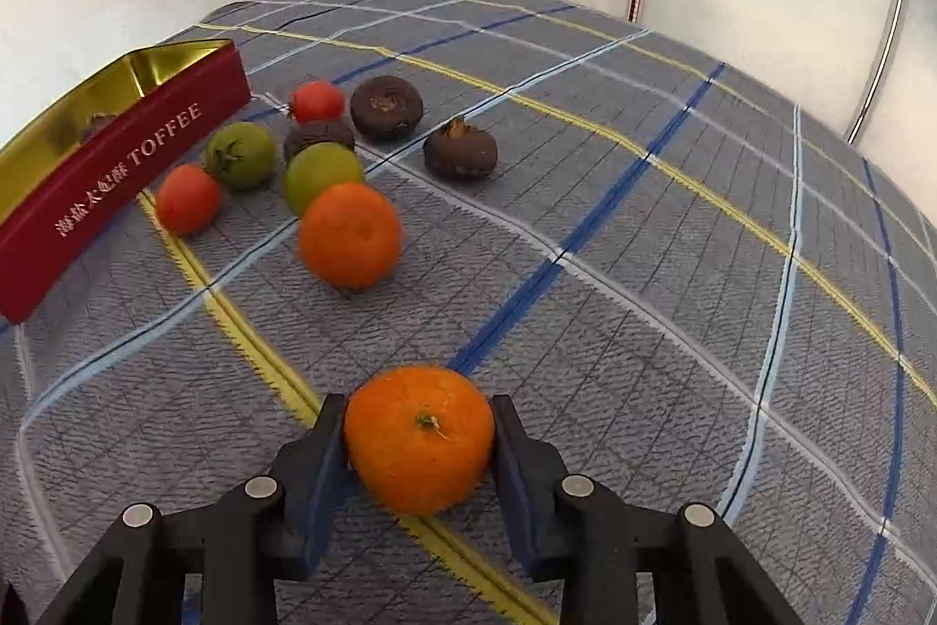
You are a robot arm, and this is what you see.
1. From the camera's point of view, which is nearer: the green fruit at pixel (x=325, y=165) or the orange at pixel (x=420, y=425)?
orange
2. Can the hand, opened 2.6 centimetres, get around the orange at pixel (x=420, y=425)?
No
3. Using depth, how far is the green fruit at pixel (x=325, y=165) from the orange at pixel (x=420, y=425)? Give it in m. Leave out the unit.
0.111
